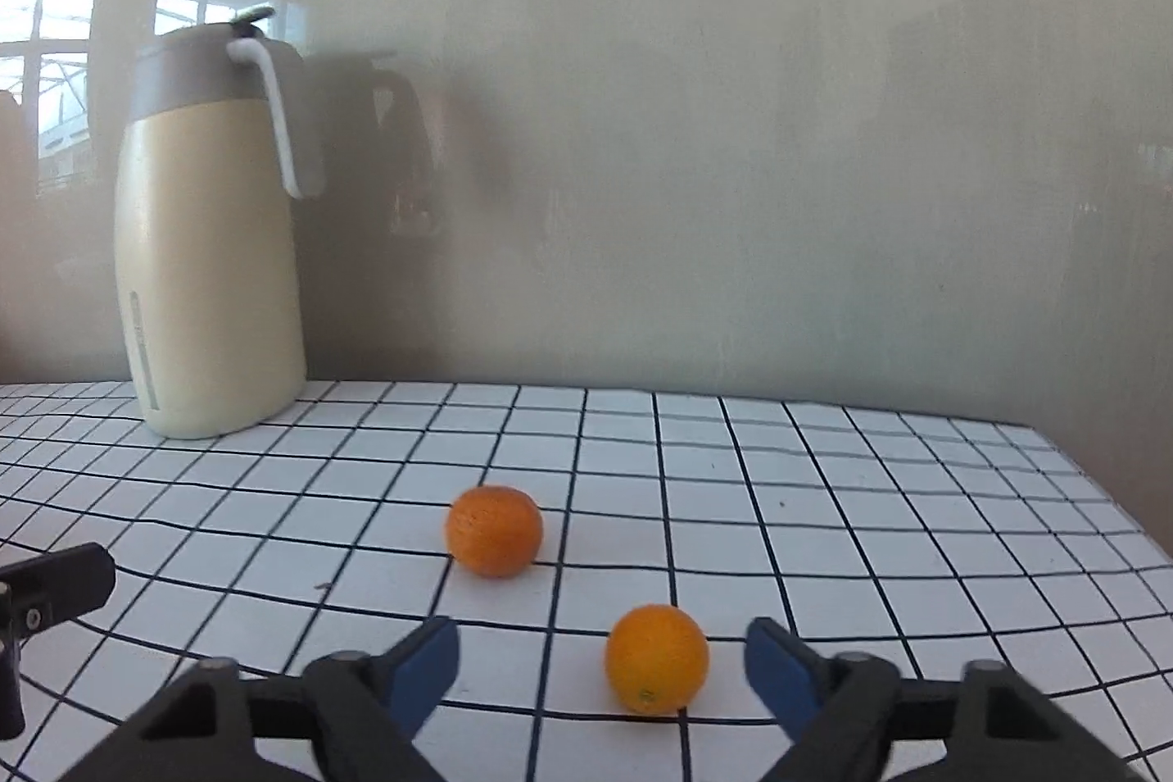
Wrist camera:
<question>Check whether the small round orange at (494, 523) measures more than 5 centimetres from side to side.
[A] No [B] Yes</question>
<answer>A</answer>
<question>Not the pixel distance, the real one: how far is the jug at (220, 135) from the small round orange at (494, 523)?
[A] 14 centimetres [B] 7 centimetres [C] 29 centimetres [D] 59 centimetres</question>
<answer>C</answer>
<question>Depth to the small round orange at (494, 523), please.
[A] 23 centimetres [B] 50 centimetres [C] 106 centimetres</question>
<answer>A</answer>
